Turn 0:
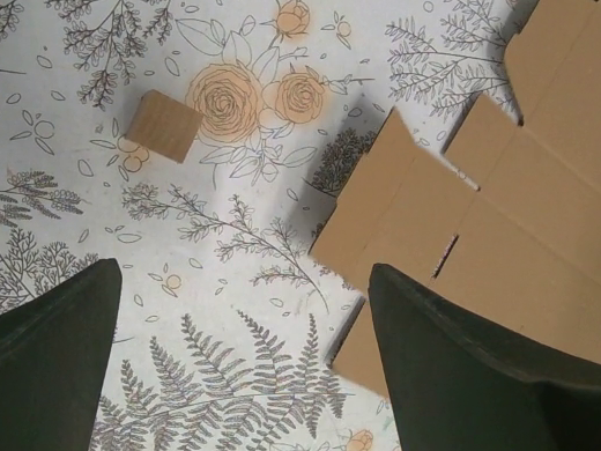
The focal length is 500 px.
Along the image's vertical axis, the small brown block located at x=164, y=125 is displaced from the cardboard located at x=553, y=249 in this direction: up.
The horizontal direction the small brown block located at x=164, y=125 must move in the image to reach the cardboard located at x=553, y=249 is right.
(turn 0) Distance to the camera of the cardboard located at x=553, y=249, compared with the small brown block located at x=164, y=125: farther.
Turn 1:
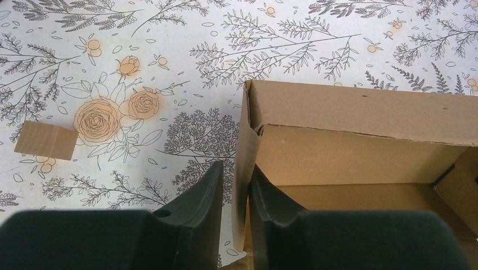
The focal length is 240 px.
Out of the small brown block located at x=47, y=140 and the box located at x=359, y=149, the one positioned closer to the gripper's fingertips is the box.
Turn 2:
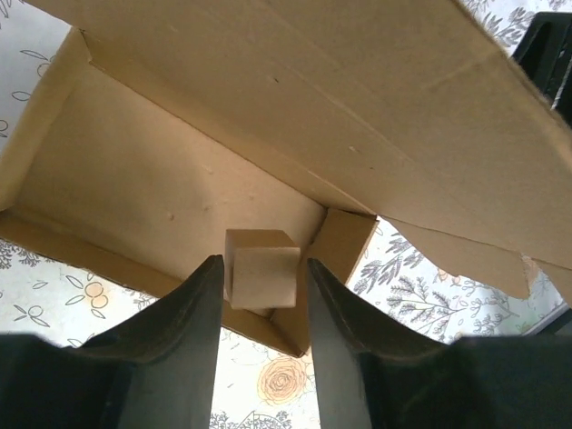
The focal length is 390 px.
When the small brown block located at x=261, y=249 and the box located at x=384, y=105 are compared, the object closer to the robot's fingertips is the small brown block.
